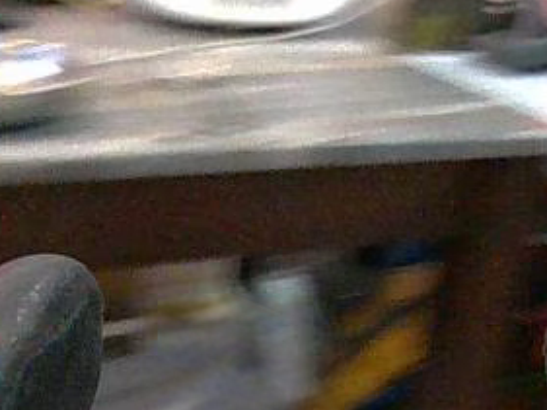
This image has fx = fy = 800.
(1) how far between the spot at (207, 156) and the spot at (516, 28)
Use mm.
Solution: My estimate is 627mm.
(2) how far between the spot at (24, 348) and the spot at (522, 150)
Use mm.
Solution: My estimate is 573mm.
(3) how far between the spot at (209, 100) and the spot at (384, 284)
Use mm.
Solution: My estimate is 481mm.
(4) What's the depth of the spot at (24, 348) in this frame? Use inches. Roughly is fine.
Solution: About 3in.
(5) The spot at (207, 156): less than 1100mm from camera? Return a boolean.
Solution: true
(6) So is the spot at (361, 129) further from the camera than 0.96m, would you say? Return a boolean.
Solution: false
